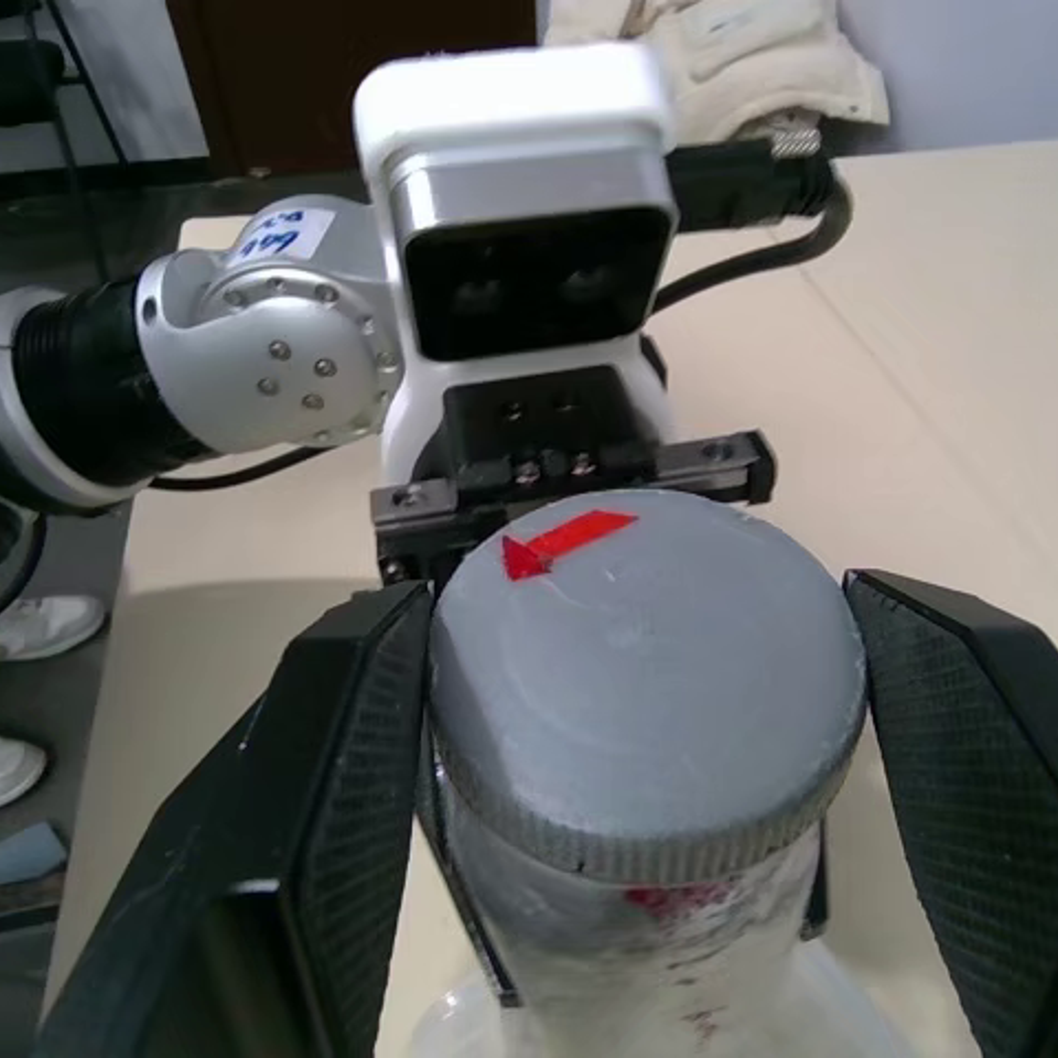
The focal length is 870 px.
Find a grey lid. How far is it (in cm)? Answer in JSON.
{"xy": [649, 704], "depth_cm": 8.8}
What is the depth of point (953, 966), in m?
0.08
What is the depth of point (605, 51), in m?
0.12
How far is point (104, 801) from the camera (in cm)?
31.0
